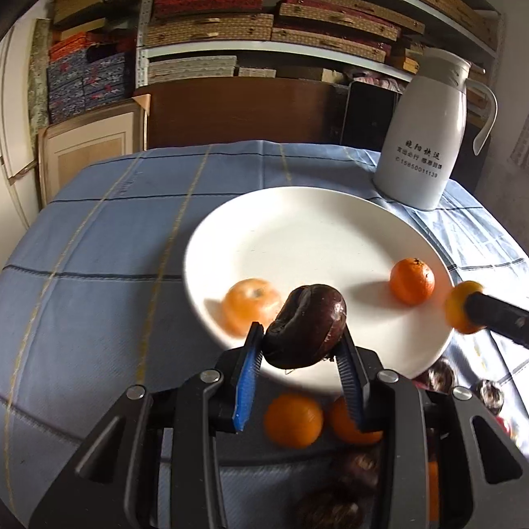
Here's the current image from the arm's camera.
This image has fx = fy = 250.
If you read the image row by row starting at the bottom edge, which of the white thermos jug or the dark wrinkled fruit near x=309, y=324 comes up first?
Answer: the dark wrinkled fruit
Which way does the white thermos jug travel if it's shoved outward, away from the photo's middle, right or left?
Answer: right
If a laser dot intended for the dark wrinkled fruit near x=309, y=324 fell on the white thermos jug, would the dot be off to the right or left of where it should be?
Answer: right
